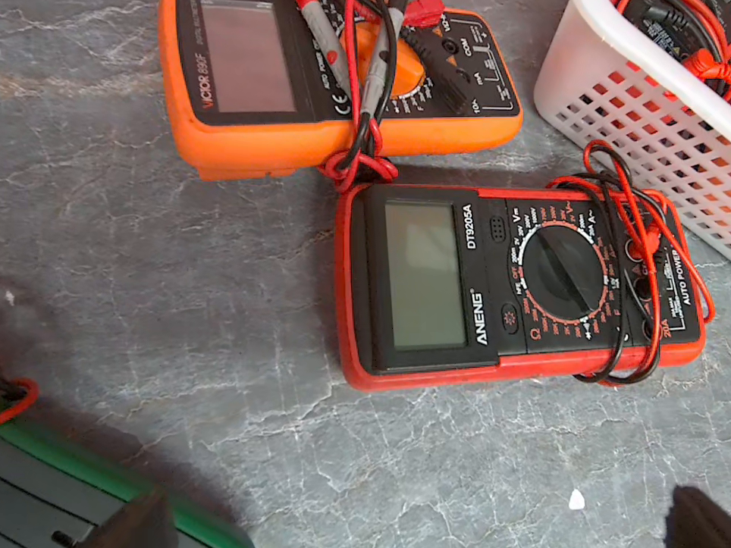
If pixels are streamed from the bottom row upward, does the orange multimeter at [256, 95] arrive after the red multimeter at [484, 289]?
Answer: Yes.
If the orange multimeter at [256, 95] tows the red multimeter at [484, 289] behind it, which way is the pair heading in the image, left or right?
Answer: Left.
If the orange multimeter at [256, 95] slid a bit leftward in the camera's view, would the room between it and the gripper become smaller or larger?
Answer: Larger.
If the picture were mirrored top-to-bottom, would the orange multimeter at [256, 95] then sit nearer the bottom edge than the red multimeter at [484, 289]?
Answer: Yes.
